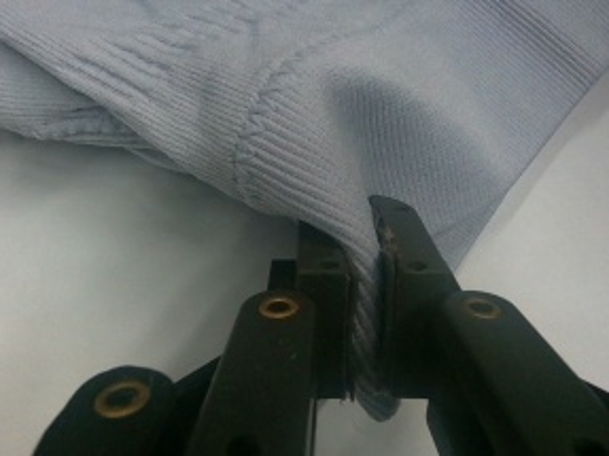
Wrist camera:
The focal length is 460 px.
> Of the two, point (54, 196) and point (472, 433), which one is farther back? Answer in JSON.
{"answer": "point (54, 196)"}
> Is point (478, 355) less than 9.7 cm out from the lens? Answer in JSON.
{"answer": true}
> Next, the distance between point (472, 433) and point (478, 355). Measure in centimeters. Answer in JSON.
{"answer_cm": 1.1}
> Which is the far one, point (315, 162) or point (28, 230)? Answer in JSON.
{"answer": "point (28, 230)"}
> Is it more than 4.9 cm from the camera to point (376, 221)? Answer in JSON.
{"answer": true}
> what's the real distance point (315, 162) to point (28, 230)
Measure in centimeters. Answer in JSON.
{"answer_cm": 8.8}
